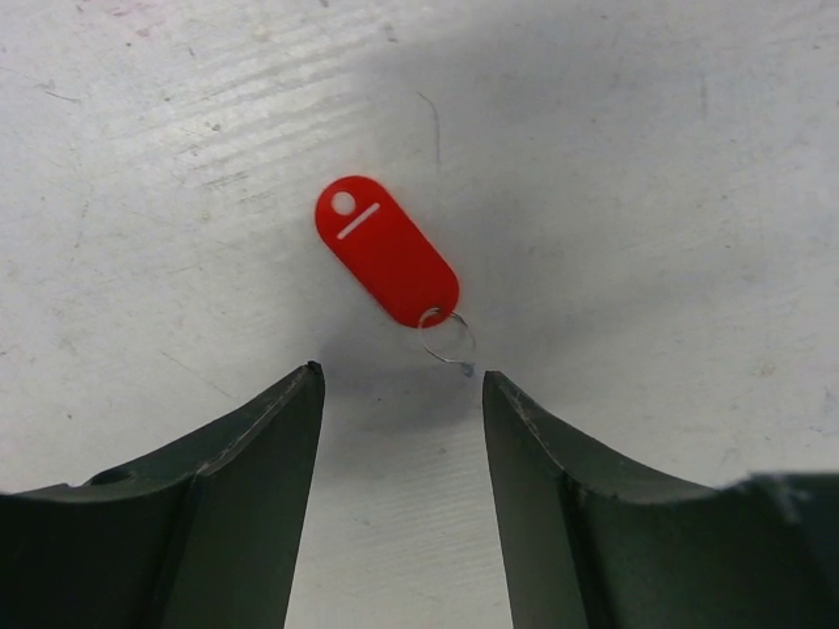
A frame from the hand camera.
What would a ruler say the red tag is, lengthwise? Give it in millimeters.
49
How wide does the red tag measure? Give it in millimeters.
22
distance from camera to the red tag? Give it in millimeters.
140
